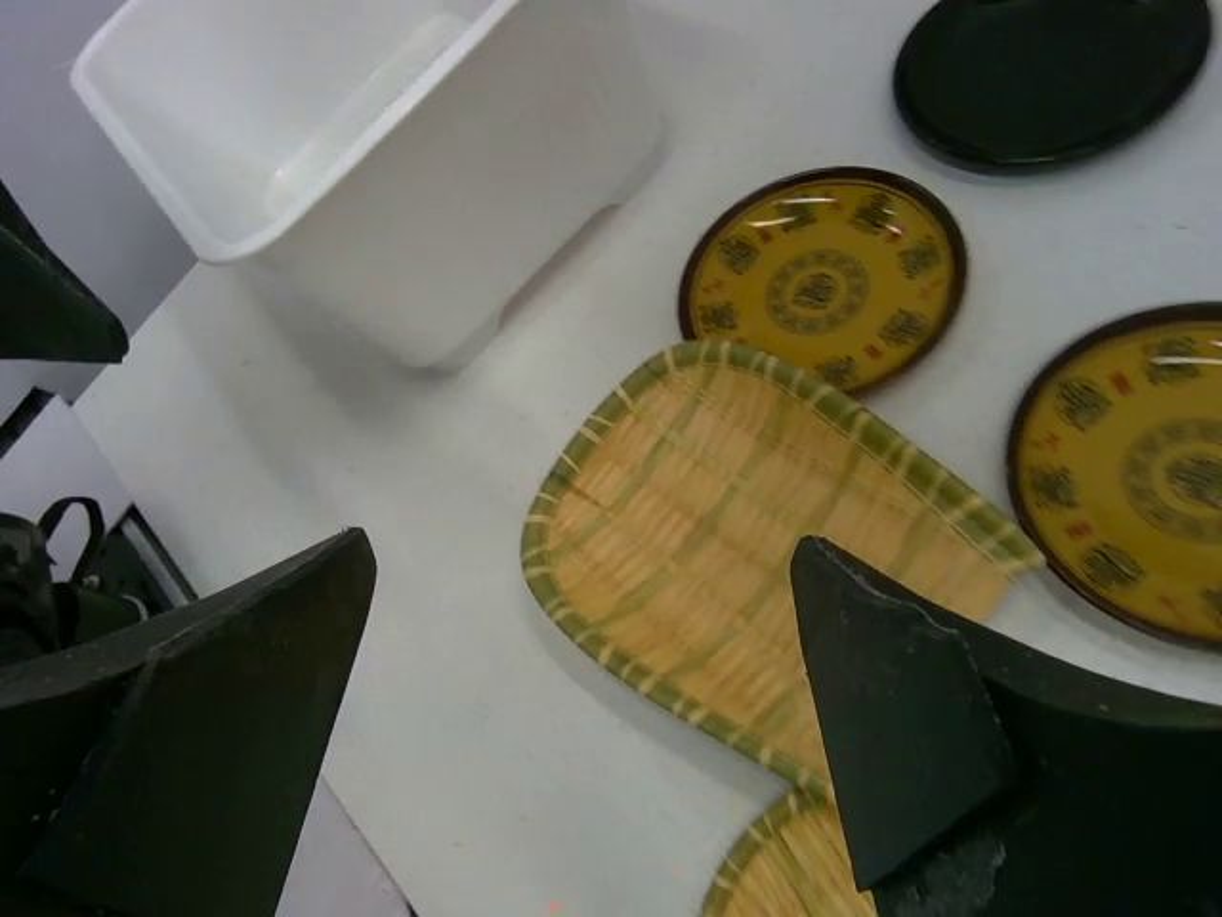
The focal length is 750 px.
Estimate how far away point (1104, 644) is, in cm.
29.9
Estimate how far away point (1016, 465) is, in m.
0.324
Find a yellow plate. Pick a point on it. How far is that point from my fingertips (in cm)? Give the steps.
Where the fingertips would meet: pixel (579, 553), depth ≈ 14.9 cm
Yellow plate: pixel (833, 272), depth ≈ 41.0 cm
Forward = object depth − fingertip depth = 41.0 − 14.9 = 26.1 cm
Right of the fingertips ≈ 12.8 cm
Down from the fingertips ≈ -12.5 cm
Total distance = √(forward² + right² + down²) = √(26.1² + 12.8² + (-12.5)²) = 31.6 cm
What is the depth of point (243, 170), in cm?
61.6
